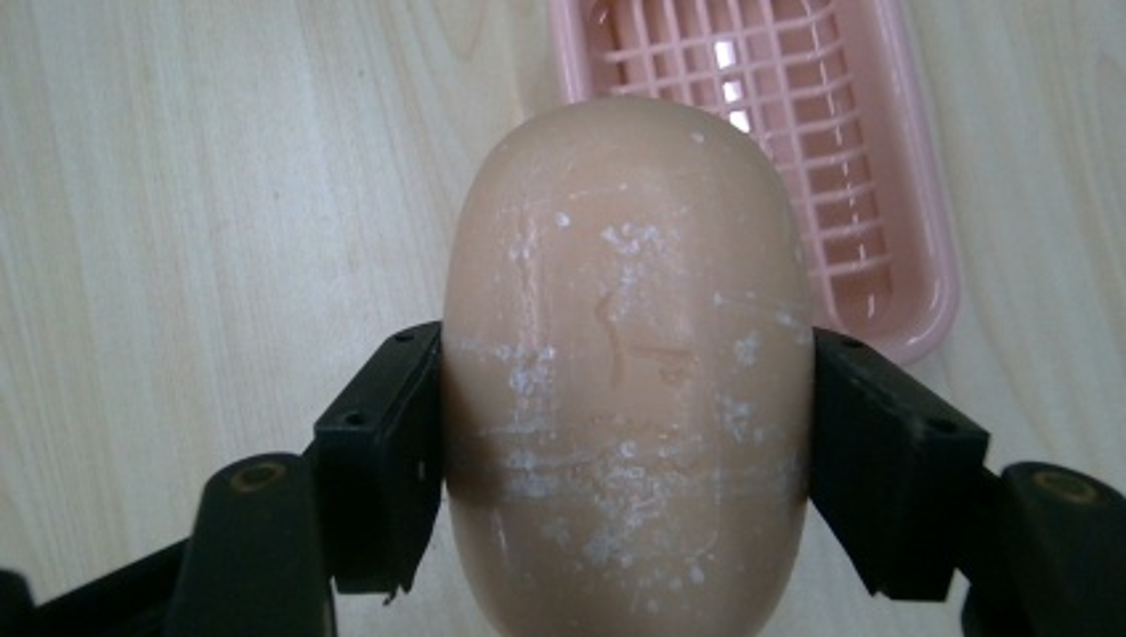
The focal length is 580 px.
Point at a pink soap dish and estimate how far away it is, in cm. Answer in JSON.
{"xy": [795, 67], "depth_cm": 15.5}
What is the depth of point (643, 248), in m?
0.069
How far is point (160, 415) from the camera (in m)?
0.173
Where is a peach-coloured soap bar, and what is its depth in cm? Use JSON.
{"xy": [628, 338], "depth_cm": 6.9}
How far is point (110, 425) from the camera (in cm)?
17.3
